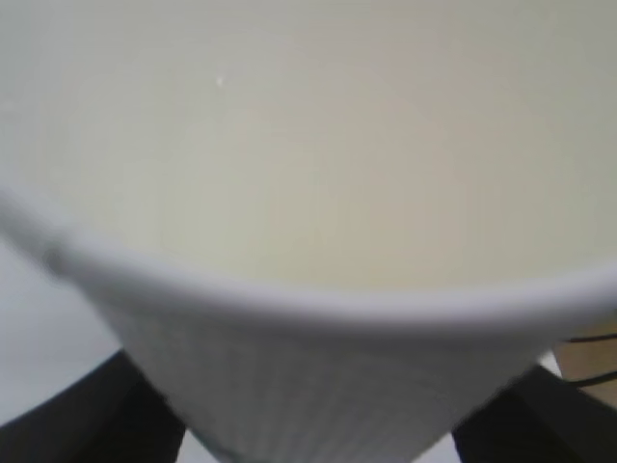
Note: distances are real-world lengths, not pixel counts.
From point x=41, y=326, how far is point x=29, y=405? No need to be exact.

6 cm.

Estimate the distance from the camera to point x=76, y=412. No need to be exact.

7 cm.

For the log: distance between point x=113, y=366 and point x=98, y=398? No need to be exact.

1 cm.

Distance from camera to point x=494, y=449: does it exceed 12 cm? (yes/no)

No.

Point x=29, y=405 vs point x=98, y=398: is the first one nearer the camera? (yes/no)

No.

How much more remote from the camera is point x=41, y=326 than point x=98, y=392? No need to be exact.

28 cm.

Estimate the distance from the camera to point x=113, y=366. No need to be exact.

9 cm.

